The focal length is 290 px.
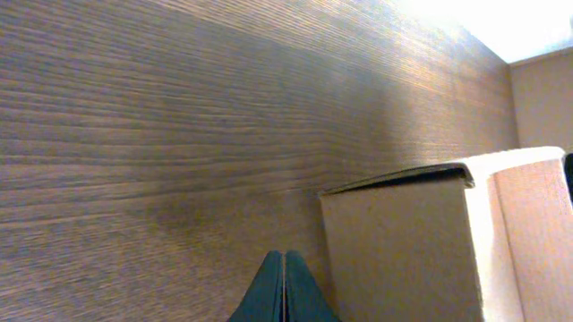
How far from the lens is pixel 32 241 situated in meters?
0.11

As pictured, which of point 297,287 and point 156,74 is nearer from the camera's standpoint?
point 297,287

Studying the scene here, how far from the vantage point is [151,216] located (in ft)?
0.47

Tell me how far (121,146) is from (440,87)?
0.42 m

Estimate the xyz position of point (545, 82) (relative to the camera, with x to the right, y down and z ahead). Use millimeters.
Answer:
(632, -193, 703)

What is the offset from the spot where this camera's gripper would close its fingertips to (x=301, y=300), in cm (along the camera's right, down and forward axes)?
(0.4, -0.4, -3.3)

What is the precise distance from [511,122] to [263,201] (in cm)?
78.1

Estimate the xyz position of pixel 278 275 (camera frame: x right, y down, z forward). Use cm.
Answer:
(-0.2, 2.9, 7.5)

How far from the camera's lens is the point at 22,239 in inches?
4.40

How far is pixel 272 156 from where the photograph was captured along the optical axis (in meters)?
0.20

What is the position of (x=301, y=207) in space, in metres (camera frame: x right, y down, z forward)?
(0.010, 0.033, 0.211)

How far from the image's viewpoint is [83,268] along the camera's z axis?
0.12 meters

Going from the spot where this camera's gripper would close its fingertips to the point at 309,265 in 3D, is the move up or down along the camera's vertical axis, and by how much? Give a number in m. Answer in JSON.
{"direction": "down", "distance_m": 0.042}

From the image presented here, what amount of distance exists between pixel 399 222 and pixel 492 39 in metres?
0.64

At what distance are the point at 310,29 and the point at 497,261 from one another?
0.710 ft

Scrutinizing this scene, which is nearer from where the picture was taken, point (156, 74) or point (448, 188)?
point (448, 188)

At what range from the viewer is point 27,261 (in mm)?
112

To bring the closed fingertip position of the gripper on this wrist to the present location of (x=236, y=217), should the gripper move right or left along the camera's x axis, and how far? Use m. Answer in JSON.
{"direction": "left", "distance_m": 0.029}

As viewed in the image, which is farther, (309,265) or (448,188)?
(309,265)

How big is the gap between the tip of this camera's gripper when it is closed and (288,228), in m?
0.11

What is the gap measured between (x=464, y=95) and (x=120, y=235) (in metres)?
0.53

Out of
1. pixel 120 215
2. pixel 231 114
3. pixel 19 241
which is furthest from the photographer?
pixel 231 114

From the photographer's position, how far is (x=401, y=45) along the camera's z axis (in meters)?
0.34

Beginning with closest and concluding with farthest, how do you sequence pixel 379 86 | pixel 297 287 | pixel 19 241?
pixel 297 287
pixel 19 241
pixel 379 86

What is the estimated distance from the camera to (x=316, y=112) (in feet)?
0.76

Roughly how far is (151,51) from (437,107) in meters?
0.37

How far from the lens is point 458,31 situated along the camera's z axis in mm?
497
